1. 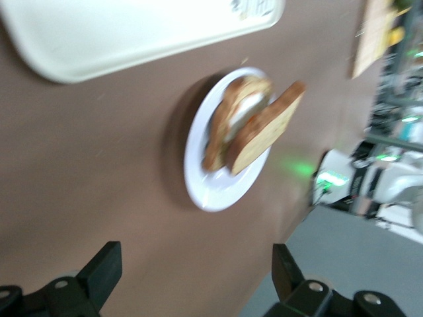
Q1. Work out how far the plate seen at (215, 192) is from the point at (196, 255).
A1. 5.6 inches

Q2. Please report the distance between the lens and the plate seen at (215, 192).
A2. 15.7 inches

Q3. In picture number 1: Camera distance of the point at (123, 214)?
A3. 12.2 inches

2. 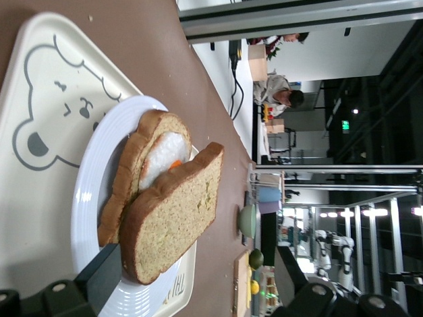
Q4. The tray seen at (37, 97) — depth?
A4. 7.2 inches

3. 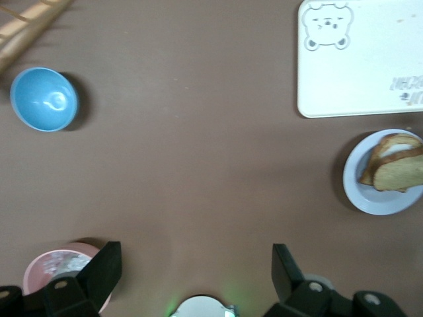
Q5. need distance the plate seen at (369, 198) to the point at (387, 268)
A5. 9.4 inches

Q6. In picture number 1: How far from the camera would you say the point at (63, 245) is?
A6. 10.3 inches

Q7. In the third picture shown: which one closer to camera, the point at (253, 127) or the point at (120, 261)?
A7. The point at (120, 261)

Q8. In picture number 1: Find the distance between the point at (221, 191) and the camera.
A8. 16.3 inches

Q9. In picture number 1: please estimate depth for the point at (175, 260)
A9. 16.4 inches

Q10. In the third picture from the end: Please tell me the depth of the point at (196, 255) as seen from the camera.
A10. 18.2 inches

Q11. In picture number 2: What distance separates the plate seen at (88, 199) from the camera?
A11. 7.4 inches

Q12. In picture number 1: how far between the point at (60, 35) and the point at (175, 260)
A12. 13.5 inches

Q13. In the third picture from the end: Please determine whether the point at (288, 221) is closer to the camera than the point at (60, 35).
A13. No

